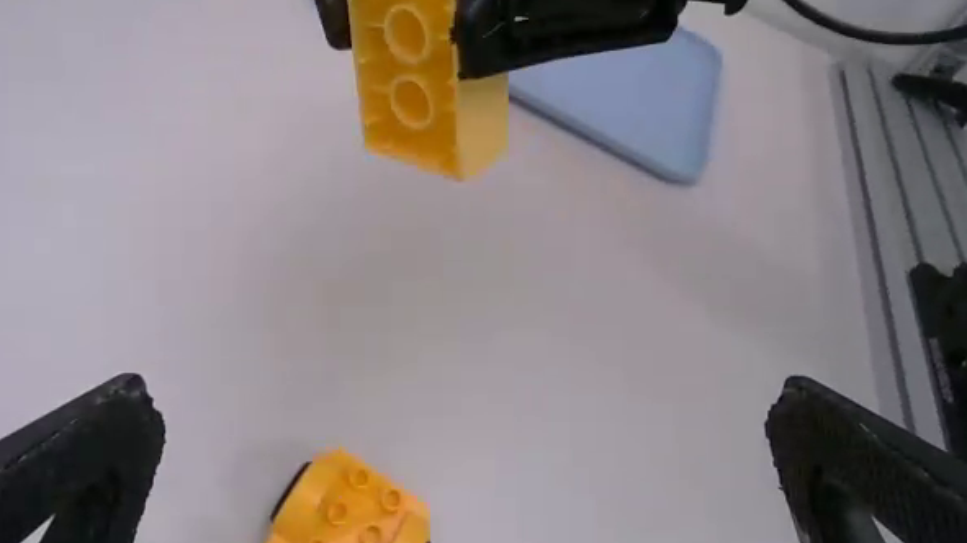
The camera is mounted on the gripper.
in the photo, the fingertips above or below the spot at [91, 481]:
Above
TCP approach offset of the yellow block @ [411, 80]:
5.8 cm
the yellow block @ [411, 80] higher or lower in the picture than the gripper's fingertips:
Higher
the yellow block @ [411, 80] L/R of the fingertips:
Left
